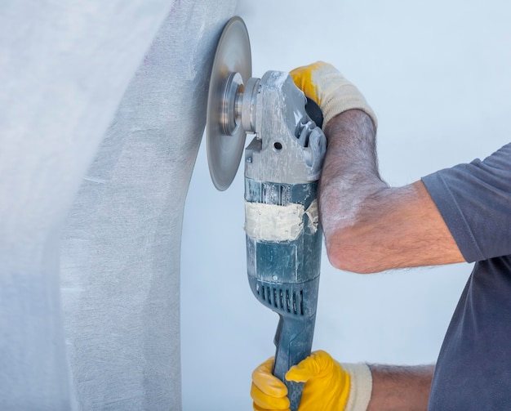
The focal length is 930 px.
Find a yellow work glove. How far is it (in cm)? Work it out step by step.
Location: (330, 91)
Endpoints: (295, 69), (377, 122)
Span in pixels = √((377 − 295)² + (122 − 69)²) = 98 px
Real span ≈ 13.2 cm
Distance = focal length × real span / span in pixels = 930 × 13.2 / 98 = 125.3 cm
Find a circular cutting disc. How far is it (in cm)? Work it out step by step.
Location: (215, 99)
Endpoints: (219, 189), (233, 17)
Span in pixels = √((233 − 219)² + (189 − 17)²) = 173 px
Real span ≈ 22.8 cm
Distance = focal length × real span / span in pixels = 930 × 22.8 / 173 = 122.6 cm
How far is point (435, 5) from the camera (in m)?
1.557
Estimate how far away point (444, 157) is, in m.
1.626
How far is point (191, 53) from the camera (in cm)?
112.3
